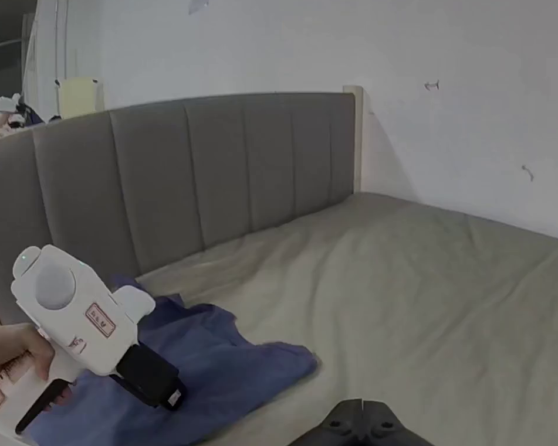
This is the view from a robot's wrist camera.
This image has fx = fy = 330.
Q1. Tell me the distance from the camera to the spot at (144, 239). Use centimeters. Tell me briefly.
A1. Roughly 69.3 cm from the viewpoint.

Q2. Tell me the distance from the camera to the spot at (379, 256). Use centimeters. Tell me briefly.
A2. Roughly 68.7 cm from the viewpoint.

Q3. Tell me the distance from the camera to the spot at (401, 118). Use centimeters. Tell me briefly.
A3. Roughly 104.1 cm from the viewpoint.

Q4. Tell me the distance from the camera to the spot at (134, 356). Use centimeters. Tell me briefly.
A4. Roughly 31.7 cm from the viewpoint.

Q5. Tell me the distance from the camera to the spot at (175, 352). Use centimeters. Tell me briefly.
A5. Roughly 44.7 cm from the viewpoint.

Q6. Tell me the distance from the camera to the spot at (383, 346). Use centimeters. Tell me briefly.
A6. Roughly 42.1 cm from the viewpoint.

